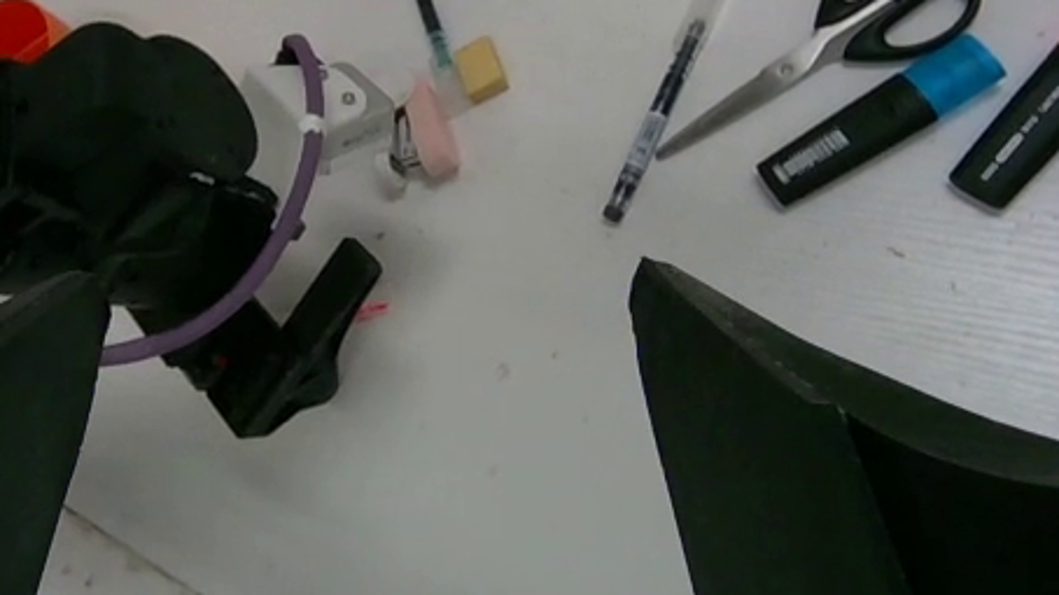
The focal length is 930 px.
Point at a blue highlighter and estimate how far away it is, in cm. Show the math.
Position in the image: (957, 73)
Opposite edges: (768, 190), (989, 52)
Span in the image = √((989 − 768)² + (190 − 52)²) = 261 px
Actual span ≈ 10.6 cm
Distance from the camera = focal length × actual span ÷ span in the image = 930 × 10.6 ÷ 261 = 37.8 cm
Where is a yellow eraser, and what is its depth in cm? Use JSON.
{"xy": [479, 66], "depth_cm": 51.0}
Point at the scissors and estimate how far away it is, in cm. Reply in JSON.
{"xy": [852, 26], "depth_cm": 42.5}
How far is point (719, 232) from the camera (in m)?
0.420
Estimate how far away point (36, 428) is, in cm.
12.1
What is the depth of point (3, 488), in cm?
11.1
